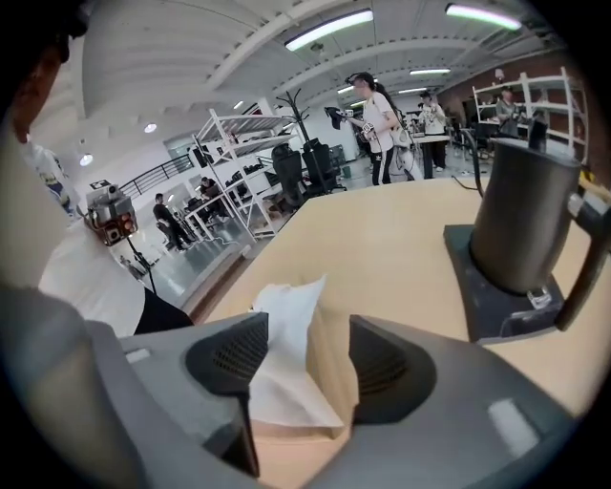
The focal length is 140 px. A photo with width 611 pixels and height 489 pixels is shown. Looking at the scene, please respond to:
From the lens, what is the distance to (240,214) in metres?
2.146

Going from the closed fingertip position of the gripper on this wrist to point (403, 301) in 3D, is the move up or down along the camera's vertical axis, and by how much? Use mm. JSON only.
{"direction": "down", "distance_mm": 25}

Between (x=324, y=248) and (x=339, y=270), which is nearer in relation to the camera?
(x=339, y=270)

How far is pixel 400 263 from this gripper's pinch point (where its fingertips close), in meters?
0.196

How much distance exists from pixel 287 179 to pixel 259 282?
1560 mm

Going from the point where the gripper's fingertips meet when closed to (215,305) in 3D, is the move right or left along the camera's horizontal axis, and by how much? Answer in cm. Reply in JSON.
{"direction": "left", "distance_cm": 100.1}

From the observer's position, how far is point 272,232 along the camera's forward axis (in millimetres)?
2221

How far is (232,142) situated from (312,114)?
4.613 m

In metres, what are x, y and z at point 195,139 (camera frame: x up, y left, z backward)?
(1.478, 1.593, -1.467)

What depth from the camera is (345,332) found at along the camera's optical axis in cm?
16.7

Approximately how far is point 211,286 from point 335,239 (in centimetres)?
174.8

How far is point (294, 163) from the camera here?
160.6 cm

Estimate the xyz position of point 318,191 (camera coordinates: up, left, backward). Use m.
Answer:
(0.748, -0.159, -1.985)

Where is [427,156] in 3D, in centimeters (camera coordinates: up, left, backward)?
(133.7, -182.9, -160.9)

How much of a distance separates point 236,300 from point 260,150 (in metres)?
3.068

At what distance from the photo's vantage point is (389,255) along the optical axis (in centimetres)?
23.8

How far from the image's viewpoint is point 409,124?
2.548 m

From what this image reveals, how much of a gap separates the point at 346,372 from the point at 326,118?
21.132 ft

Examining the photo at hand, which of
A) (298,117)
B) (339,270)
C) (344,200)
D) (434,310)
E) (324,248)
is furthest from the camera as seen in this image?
(298,117)

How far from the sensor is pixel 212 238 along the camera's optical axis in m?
2.682

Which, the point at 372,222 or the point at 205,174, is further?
the point at 205,174

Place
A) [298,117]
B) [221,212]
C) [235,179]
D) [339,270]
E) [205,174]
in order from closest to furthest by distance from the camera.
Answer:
[339,270] → [298,117] → [235,179] → [221,212] → [205,174]

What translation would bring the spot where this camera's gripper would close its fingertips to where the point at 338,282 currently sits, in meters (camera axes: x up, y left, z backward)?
(-0.013, -0.060, -0.131)

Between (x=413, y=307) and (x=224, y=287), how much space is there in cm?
184.4

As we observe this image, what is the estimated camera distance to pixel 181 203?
540.8 cm

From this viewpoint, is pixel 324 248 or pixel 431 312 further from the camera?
pixel 324 248

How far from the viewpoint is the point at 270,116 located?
1.968m
